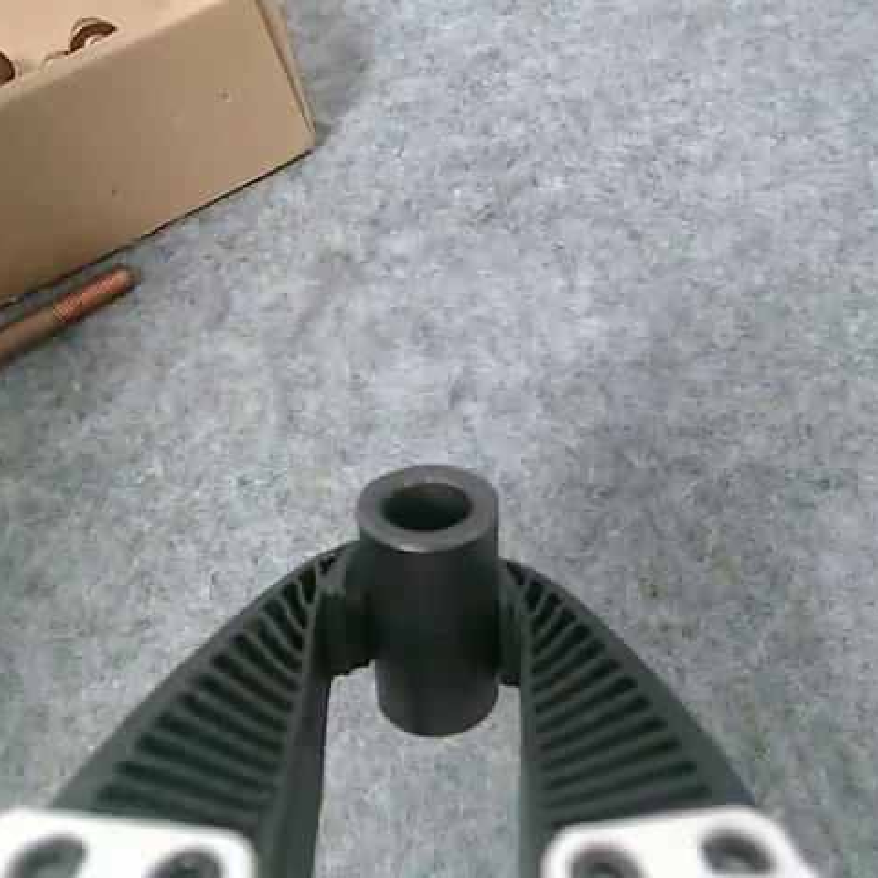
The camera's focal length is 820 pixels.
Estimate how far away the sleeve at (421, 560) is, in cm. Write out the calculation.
Physical span: about 4.2 cm
Edges: (418, 734), (423, 465)
Span in the image = sqrt((423 - 418)^2 + (734 - 465)^2) = 269 px
Distance from the camera = focal length * physical span / span in the image = 820 * 4.2 / 269 = 12.8 cm
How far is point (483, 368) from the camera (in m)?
0.26
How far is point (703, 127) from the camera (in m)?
0.28
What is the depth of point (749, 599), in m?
0.22
